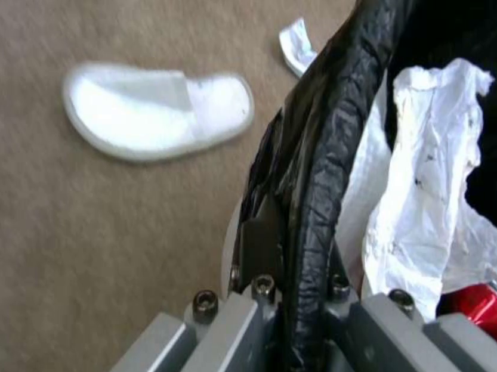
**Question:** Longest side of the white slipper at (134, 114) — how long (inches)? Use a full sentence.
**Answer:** The length of the white slipper at (134, 114) is about 10.0 in.

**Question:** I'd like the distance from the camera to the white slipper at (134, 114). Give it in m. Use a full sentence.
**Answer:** The distance from the camera to the white slipper at (134, 114) is 0.360 m.

